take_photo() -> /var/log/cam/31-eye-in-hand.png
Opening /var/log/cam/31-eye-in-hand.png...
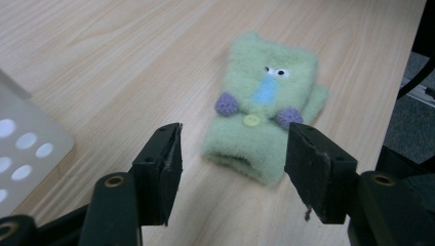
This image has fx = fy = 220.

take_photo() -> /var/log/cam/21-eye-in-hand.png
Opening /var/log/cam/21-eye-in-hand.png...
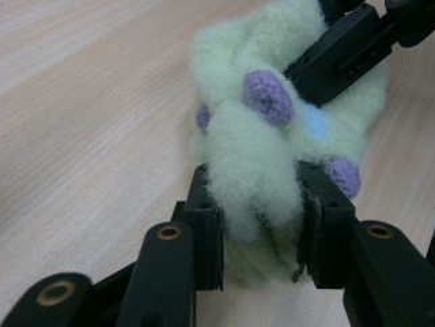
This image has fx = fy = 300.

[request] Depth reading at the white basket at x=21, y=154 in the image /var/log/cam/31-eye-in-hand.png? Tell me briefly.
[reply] 113 mm, roughly.
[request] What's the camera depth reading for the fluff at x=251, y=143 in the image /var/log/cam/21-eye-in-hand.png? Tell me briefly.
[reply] Somewhere near 73 mm.
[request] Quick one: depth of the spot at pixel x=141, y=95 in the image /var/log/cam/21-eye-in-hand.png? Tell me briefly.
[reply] Depth: 142 mm.
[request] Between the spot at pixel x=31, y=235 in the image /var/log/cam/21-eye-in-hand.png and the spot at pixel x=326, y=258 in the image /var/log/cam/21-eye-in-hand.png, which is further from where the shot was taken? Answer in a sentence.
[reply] I think the spot at pixel x=31, y=235 in the image /var/log/cam/21-eye-in-hand.png.
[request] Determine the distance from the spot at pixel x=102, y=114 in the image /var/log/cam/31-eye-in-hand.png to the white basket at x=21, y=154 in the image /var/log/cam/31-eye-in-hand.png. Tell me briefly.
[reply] About 57 mm.
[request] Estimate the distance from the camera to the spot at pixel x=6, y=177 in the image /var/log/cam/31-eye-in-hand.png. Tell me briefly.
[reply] About 113 mm from the camera.
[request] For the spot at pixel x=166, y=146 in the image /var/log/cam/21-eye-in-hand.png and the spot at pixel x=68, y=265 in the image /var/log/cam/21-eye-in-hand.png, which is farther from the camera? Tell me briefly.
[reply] Probably the spot at pixel x=166, y=146 in the image /var/log/cam/21-eye-in-hand.png.
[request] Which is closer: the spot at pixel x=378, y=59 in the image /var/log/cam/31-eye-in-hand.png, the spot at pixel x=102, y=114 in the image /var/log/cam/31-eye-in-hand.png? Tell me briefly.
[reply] Should be the spot at pixel x=102, y=114 in the image /var/log/cam/31-eye-in-hand.png.
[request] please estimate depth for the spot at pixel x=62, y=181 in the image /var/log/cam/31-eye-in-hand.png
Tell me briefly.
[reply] About 140 mm from the camera.
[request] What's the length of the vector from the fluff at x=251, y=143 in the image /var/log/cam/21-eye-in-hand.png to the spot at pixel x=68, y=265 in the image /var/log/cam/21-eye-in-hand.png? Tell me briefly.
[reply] Best guess: 78 mm.
